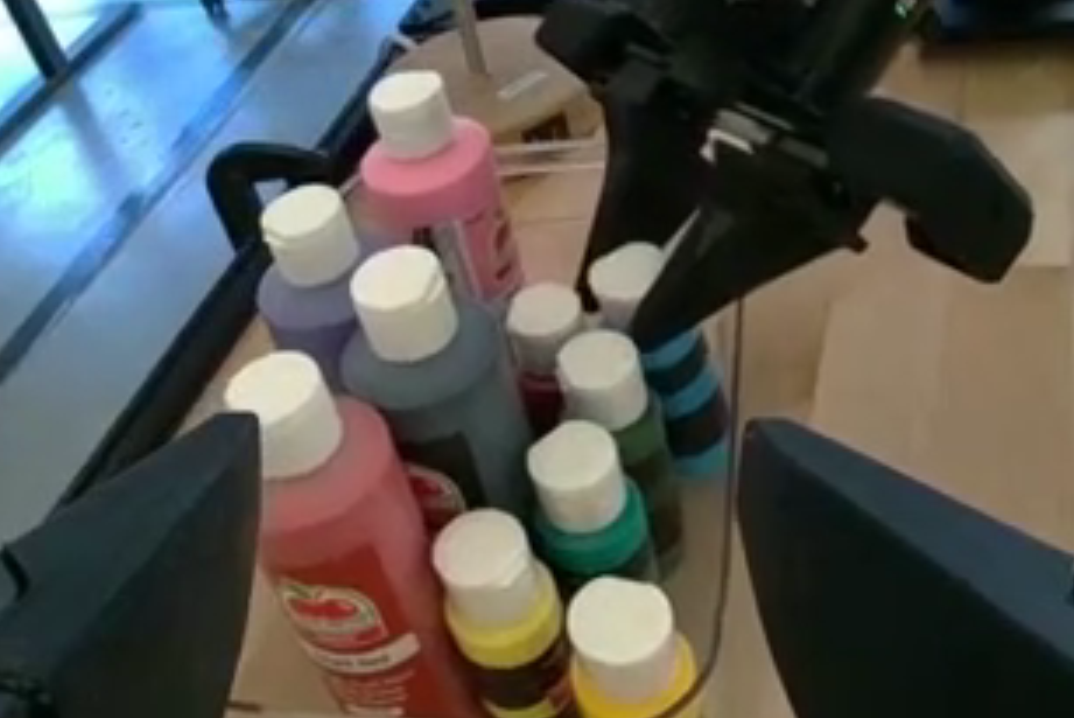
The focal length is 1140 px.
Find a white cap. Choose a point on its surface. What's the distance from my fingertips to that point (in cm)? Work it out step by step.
Where the fingertips would meet: pixel (497, 465), depth ≈ 11.0 cm
White cap: pixel (285, 401), depth ≈ 29.8 cm
Forward = object depth − fingertip depth = 29.8 − 11.0 = 18.8 cm
Right of the fingertips ≈ -3.8 cm
Down from the fingertips ≈ 1.6 cm
Total distance = √(forward² + right² + down²) = √(18.8² + (-3.8)² + 1.6²) = 19.2 cm
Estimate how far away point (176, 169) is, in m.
2.50
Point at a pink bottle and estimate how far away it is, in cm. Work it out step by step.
Location: (432, 166)
Edges: (368, 213), (498, 184)
Apparent size = √((498 − 368)² + (213 − 184)²) = 133 px
Physical size ≈ 5.0 cm
Distance from the camera = focal length × physical size / apparent size = 1140 × 5.0 / 133 = 42.9 cm
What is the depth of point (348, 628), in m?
0.33
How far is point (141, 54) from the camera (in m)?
3.03
